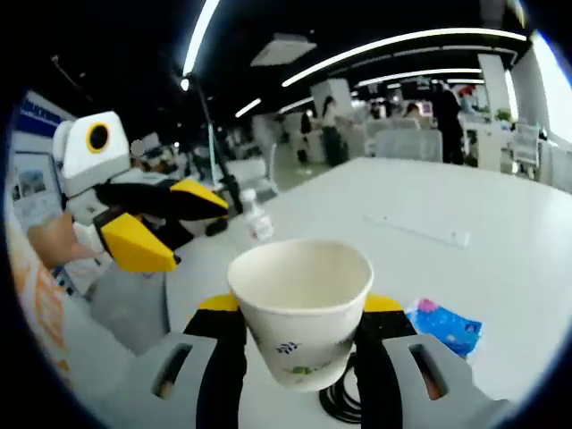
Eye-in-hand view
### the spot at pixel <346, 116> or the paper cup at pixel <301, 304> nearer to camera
The paper cup at pixel <301, 304> is closer to the camera.

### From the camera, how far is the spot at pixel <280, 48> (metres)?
It's 2.36 m away.

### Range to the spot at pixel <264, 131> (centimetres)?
465 cm, roughly.

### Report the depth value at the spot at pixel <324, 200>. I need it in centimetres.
Its depth is about 69 cm.

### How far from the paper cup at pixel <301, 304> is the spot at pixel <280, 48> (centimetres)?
Around 360 cm, point to point.

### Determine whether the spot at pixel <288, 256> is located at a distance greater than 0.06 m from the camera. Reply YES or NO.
YES.

